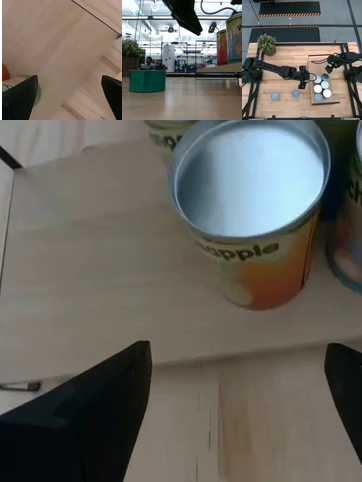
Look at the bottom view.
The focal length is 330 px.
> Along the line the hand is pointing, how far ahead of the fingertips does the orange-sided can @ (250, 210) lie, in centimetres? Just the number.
3.3
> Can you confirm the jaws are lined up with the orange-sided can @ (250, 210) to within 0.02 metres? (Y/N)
N
